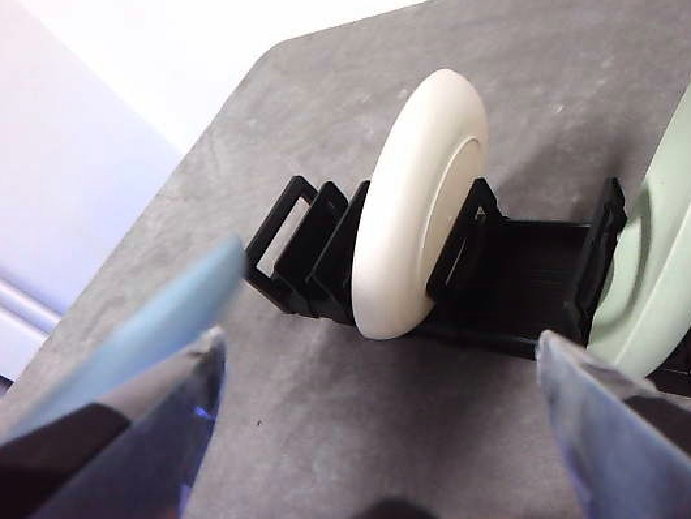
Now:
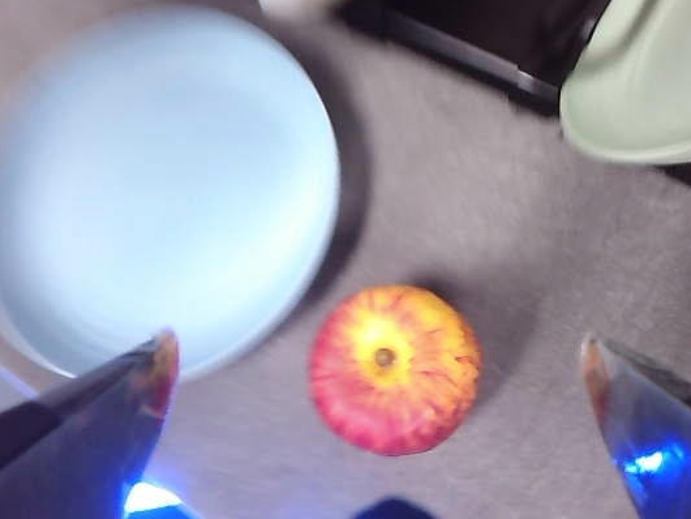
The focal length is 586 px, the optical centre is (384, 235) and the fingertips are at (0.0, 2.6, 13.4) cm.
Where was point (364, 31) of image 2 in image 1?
[448, 344]
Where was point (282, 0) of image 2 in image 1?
[373, 338]
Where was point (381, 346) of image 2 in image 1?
out of view
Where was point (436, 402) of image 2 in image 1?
out of view
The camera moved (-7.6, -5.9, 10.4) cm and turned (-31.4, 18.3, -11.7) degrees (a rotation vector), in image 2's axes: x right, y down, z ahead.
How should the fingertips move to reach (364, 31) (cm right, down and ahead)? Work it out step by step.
Match in image 1: (448, 344)
Lens distortion: small
Without the rotation = (448, 344) rotated by (31.4, -18.3, 11.7) degrees = (264, 1)
Disparity in x = 264 - 364 = -100 px
Pixels from centre = 264 - 384 = -120 px
Depth = (focal length * move right - pixels from centre * move ahead) / disparity = (586 * (-7.6) - (-120) * 10.4) / (-100) = (-4453.6 - (-1248)) / (-100) = -3205.6 / (-100) = 32.1 cm
Right of the camera = (x - centre x) * depth / focal length = (364 - 384) * 32.1 / 586 = -1.1 cm
Down from the camera = (y - centre y) * depth / focal length = (31 - 235) * 32.1 / 586 = -11.2 cm
From the fingertips = (right, down, depth) - fingertips = (-1.1, -11.2, 32.1) - (0.0, 2.6, 13.4) = (-1.1, -13.8, 18.7) cm
If I closed now, would that point be between the fingertips? no
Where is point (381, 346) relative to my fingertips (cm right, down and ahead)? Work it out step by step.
Match in image 1: out of view, so can't triangulate
Depth: about 22.9 cm
Right of the camera = (x - centre x) * depth / focal length = (381 - 384) * 22.9 / 586 = -0.1 cm
Down from the camera = (y - centre y) * depth / focal length = (346 - 235) * 22.9 / 586 = 4.3 cm
From the fingertips = (right, down, depth) - fingertips = (-0.1, 4.3, 22.9) - (0.0, 2.6, 13.4) = (-0.1, 1.7, 9.5) cm
If I closed now, would that point be between the fingertips? no
